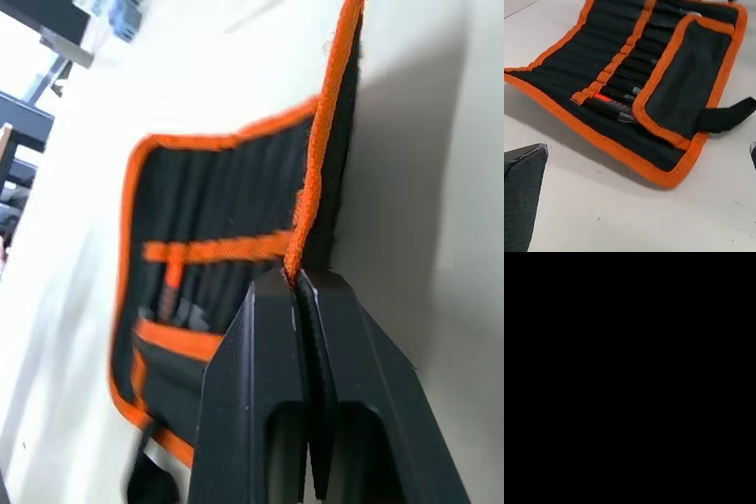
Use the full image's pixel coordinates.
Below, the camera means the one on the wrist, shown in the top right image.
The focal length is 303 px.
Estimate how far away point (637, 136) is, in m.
0.210
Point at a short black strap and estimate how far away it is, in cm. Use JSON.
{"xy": [728, 113], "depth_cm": 22.4}
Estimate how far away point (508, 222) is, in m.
0.071
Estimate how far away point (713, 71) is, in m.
0.258
